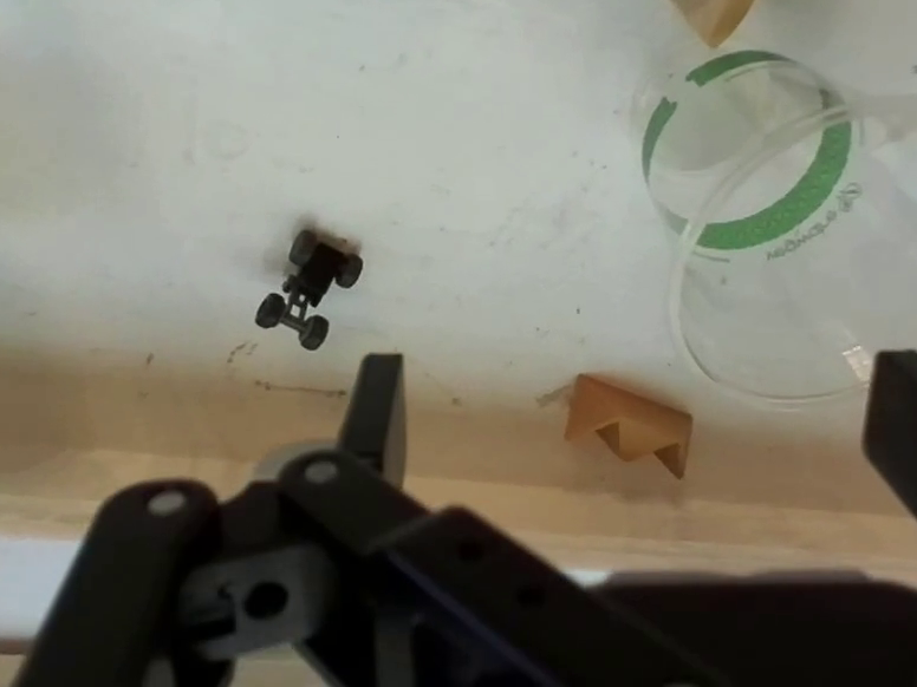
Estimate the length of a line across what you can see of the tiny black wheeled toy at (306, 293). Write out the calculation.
Real size ~ 3.8 cm
Endpoints: (289, 328), (336, 237)
Size in the image = sqrt((336 - 289)**2 + (328 - 237)**2) = 102 px
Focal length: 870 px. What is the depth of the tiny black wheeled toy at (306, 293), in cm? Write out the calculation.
Depth = focal length * real size / size in the image = 870 * 3.8 / 102 = 32.4 cm
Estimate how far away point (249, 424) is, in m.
0.363
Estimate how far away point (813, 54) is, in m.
0.303
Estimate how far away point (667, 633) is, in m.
0.087
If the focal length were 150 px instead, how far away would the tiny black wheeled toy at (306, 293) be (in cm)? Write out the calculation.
Depth = focal length * real size / size in the image = 150 * 3.8 / 102 = 5.6 cm
